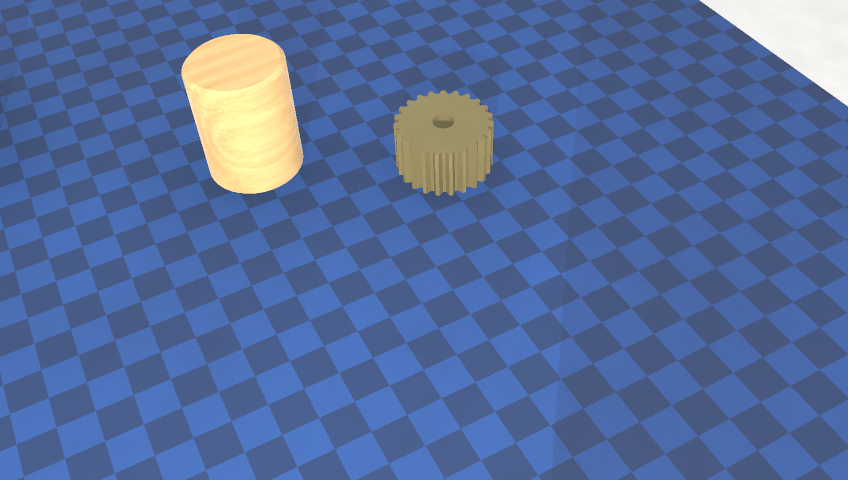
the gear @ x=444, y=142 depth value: 0.303 metres
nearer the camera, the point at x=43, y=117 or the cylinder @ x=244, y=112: the cylinder @ x=244, y=112
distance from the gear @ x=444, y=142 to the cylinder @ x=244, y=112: 0.069 metres
